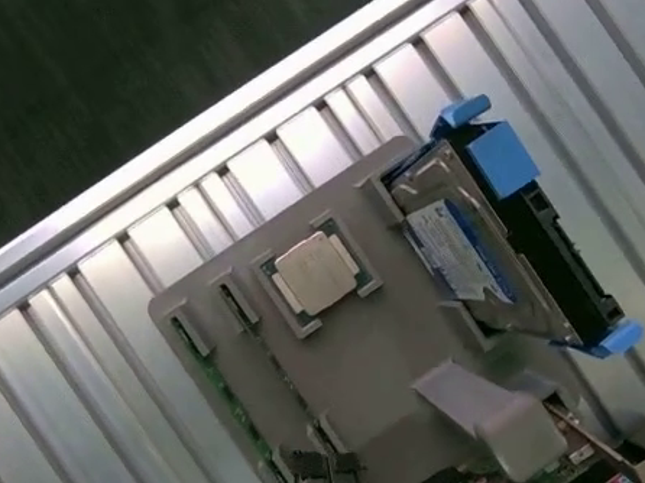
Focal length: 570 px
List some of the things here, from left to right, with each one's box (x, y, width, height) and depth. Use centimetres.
cpu processor: [259, 217, 120, 120]; 36.0 cm
hard drive: [383, 95, 259, 262]; 24.1 cm

